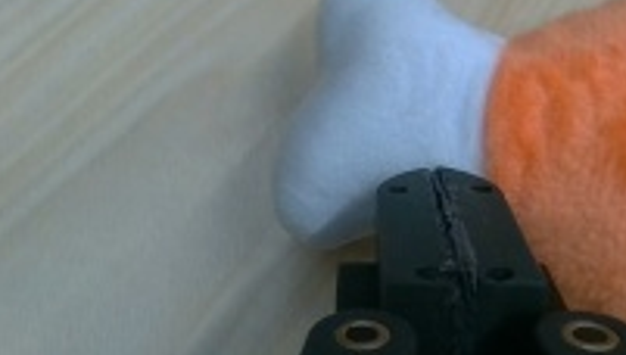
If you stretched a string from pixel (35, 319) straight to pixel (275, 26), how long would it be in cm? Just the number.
8
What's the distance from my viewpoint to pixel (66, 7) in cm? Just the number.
15
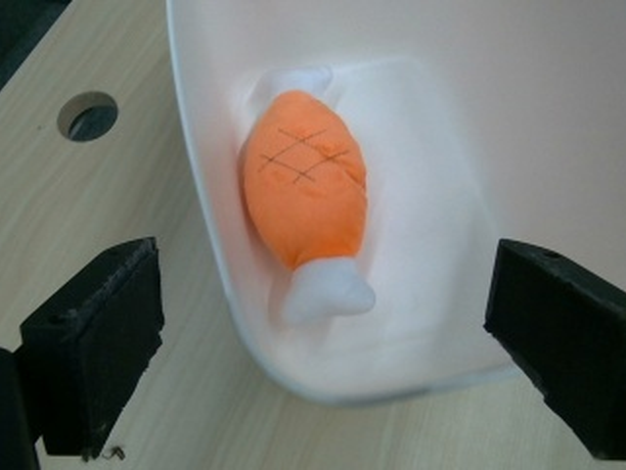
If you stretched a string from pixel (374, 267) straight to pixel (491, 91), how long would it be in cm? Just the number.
14
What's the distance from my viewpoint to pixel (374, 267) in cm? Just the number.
28
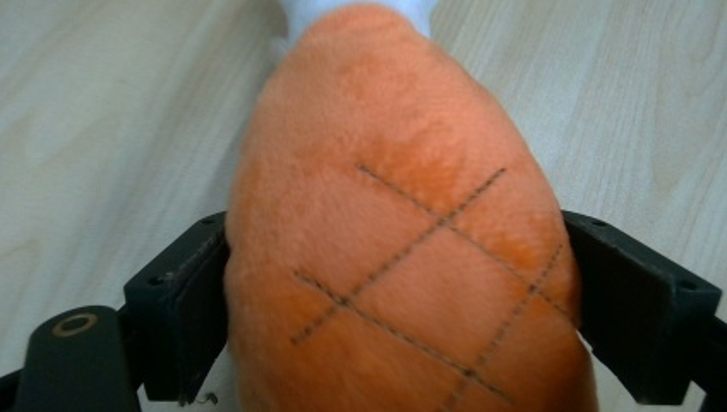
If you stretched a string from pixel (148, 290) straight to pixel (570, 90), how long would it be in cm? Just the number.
14
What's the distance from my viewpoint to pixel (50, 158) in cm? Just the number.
11
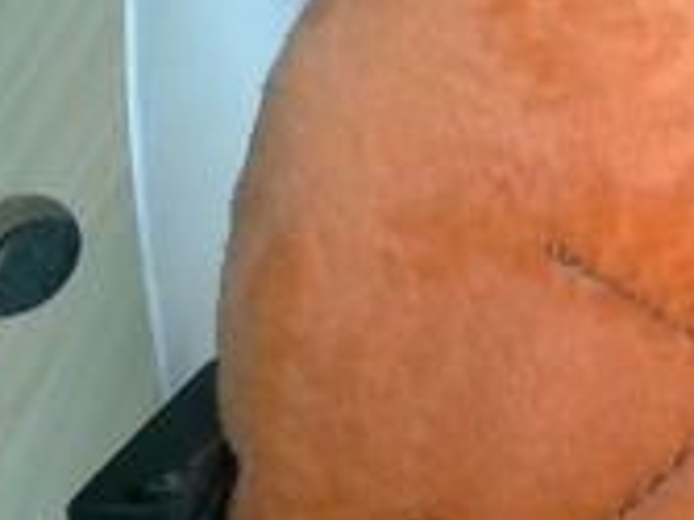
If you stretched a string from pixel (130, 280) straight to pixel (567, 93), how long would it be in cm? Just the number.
29
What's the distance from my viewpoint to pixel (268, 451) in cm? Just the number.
7
